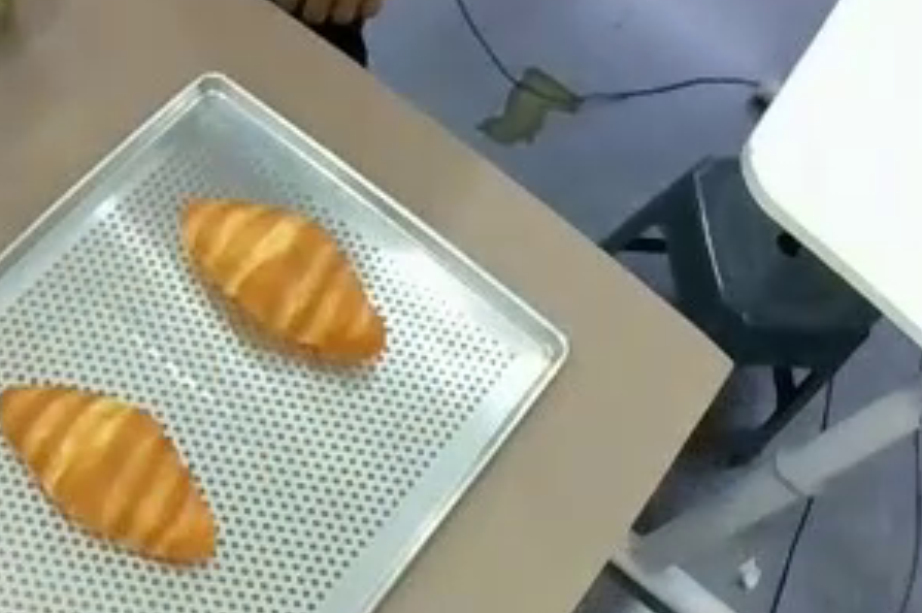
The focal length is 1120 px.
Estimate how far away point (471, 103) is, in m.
1.879
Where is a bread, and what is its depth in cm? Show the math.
Location: (100, 453)
Endpoints: (51, 389), (178, 561)
Apparent span = sqrt((178 - 51)^2 + (561 - 389)^2) = 214 px
True span: about 11.8 cm
Depth = focal length * true span / apparent span = 1120 * 11.8 / 214 = 61.8 cm
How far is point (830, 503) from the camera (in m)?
1.744
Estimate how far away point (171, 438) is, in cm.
64.9
